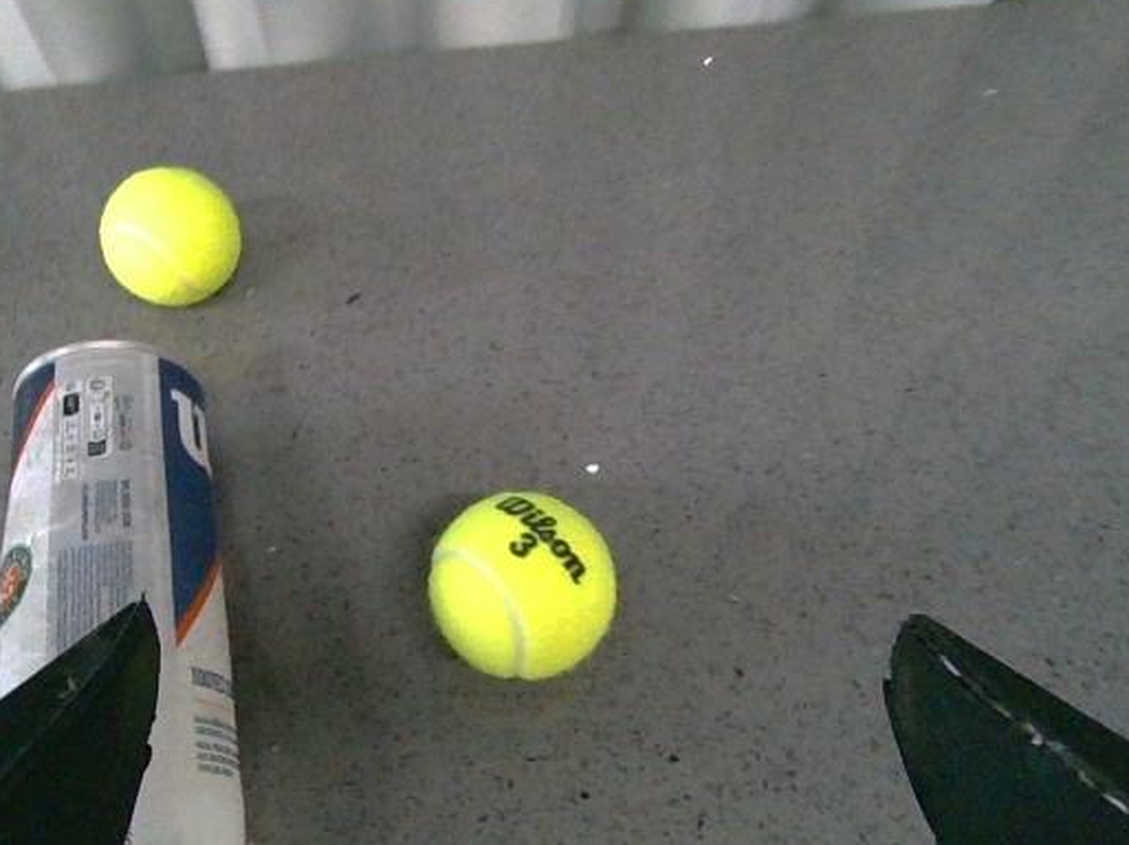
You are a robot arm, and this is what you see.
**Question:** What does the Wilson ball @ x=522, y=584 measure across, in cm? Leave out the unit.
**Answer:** 6.8

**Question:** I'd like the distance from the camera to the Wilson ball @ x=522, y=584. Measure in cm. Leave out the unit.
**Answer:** 29.5

